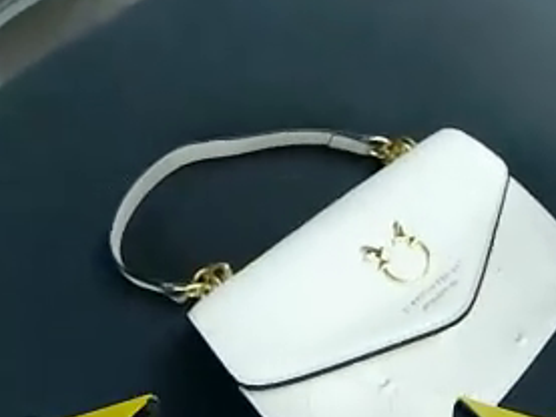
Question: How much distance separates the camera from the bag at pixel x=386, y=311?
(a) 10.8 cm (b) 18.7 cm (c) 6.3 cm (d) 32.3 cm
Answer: (b) 18.7 cm

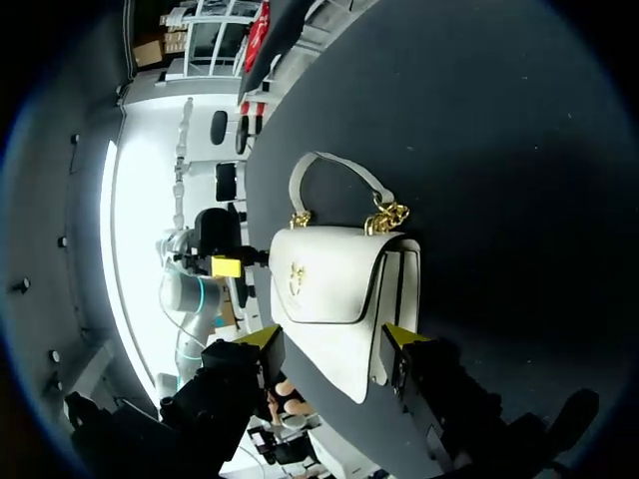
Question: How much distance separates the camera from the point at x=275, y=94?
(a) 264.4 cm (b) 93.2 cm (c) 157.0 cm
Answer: (b) 93.2 cm

